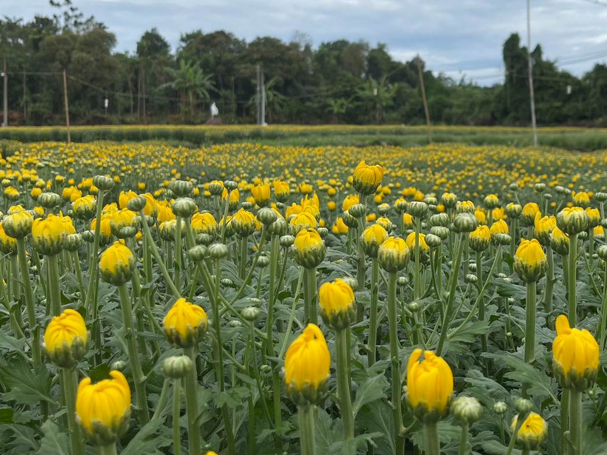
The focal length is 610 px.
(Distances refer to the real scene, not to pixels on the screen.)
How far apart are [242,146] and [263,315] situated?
17088 millimetres

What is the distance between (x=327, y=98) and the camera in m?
64.0

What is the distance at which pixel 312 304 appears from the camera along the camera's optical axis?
65.4 inches

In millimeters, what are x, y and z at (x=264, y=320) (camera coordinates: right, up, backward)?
(-124, -310, -2158)

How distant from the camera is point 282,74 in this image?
63983 mm

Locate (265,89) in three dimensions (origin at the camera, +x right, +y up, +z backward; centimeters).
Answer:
(-363, 1397, -6191)

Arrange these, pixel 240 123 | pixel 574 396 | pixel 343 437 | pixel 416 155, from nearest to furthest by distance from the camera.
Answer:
pixel 574 396 < pixel 343 437 < pixel 416 155 < pixel 240 123

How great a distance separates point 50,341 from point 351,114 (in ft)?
206

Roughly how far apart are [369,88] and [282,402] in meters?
60.2

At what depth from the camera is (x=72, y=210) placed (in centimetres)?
240

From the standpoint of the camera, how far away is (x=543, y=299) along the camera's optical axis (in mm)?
2448

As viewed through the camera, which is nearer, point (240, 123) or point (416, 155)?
point (416, 155)

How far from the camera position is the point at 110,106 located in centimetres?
6282

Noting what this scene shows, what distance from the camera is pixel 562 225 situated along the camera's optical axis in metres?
1.77

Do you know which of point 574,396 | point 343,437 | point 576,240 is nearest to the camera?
point 574,396

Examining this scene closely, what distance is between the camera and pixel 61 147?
13801mm

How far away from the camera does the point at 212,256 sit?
76.9 inches

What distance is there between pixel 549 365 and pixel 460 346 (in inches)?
20.7

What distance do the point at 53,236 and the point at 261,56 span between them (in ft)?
211

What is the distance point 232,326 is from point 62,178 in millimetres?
4504

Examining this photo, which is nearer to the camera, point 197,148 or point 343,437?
point 343,437

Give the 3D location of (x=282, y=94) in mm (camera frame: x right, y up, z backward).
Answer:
(-2076, 14346, -65591)

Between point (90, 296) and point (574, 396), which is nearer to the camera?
point (574, 396)
